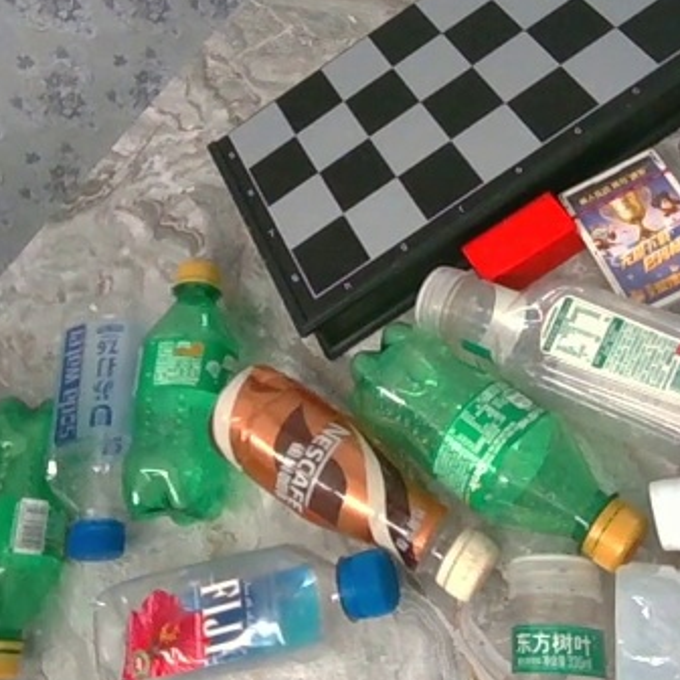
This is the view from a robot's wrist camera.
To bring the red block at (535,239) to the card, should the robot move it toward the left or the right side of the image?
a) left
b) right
b)
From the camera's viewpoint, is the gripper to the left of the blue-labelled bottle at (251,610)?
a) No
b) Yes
a)
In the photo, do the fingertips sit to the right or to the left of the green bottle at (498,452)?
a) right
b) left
b)
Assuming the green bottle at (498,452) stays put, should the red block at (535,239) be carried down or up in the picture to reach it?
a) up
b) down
b)
